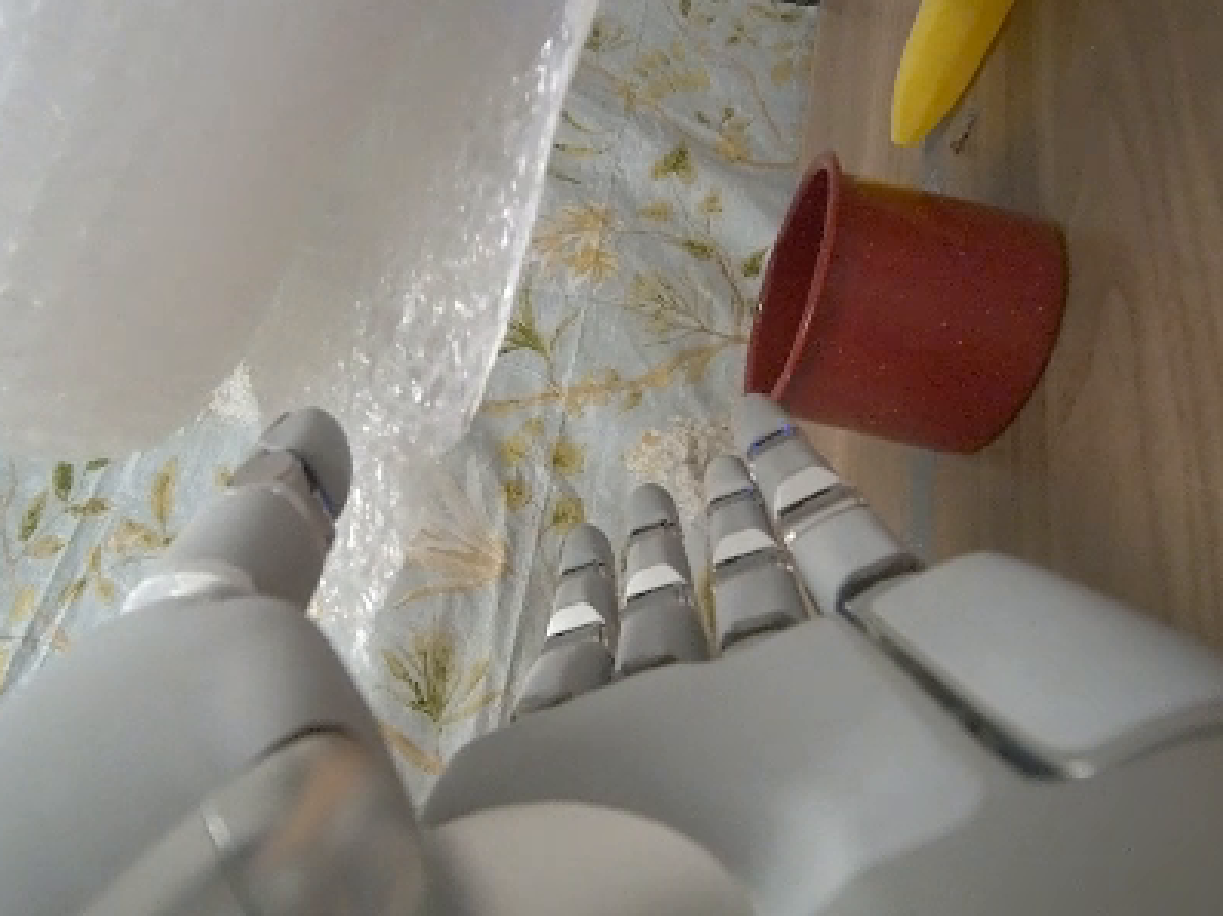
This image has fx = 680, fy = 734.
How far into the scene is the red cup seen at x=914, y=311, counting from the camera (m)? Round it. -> approx. 0.22 meters
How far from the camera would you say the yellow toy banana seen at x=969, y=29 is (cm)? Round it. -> approx. 30 centimeters
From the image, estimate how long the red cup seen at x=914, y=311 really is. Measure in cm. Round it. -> approx. 11 centimeters
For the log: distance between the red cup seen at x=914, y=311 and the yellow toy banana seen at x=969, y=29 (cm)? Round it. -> approx. 17 centimeters
